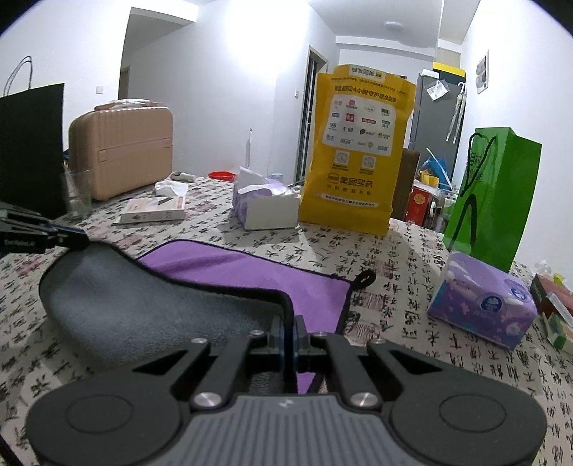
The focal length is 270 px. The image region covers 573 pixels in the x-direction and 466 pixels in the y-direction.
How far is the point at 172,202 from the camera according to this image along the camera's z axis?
19.63 inches

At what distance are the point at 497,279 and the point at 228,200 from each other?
558 millimetres

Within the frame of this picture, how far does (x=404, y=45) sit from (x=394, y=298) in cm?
467.7

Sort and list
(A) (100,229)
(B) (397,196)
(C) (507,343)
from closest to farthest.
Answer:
(C) (507,343) → (A) (100,229) → (B) (397,196)

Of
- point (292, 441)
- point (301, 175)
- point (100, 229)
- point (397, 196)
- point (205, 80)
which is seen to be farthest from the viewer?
point (301, 175)

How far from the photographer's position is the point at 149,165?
64.0cm

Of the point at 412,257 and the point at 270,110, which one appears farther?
the point at 270,110

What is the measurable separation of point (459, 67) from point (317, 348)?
3889 mm

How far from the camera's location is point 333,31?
3122mm

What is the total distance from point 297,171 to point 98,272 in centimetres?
367.8

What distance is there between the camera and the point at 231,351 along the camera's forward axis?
3.19 inches

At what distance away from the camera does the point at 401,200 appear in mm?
1062

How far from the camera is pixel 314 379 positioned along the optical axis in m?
0.185

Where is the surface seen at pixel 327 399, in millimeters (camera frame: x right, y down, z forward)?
(9, 33, 56)

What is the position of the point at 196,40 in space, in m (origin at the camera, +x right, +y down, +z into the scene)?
(-1.184, -2.802, 2.410)

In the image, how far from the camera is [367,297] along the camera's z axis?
319 millimetres

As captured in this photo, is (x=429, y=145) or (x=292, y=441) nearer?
(x=292, y=441)

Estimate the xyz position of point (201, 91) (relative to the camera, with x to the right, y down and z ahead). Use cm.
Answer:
(-107.7, -205.6, 270.3)

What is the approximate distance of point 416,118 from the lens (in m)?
2.353

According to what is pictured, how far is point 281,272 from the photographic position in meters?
0.338

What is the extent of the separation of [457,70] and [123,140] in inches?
128.70

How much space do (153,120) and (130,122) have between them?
82 millimetres

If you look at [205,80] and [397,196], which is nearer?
[397,196]
